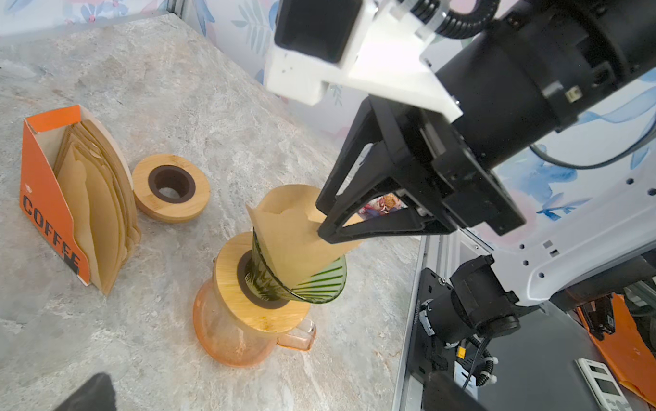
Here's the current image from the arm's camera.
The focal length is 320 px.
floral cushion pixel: not in frame
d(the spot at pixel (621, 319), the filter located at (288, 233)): 1019 millimeters
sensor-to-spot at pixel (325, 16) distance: 134 millimeters
